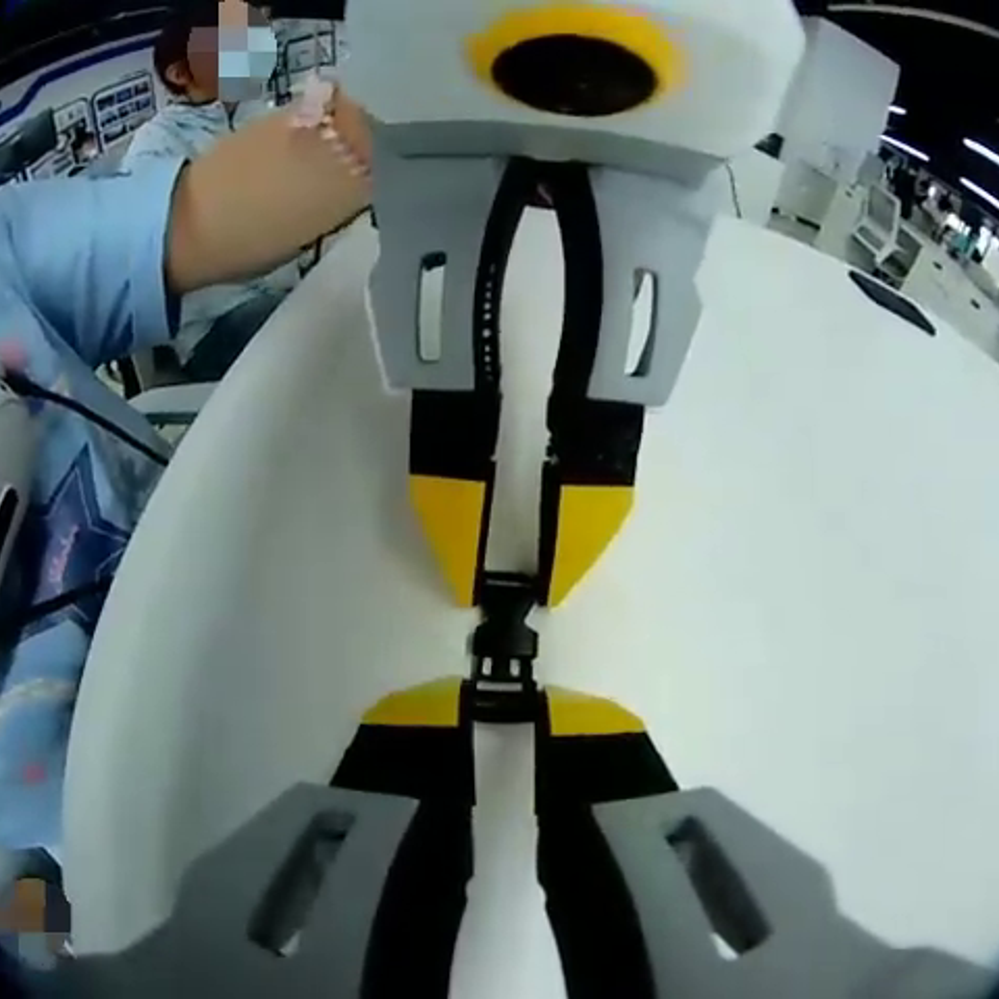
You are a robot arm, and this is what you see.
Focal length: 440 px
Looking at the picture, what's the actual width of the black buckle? approx. 22 mm
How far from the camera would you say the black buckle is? approx. 137 mm
